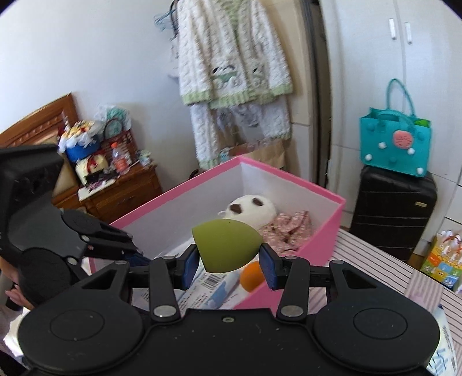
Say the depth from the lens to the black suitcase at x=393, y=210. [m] roughly 0.664 m
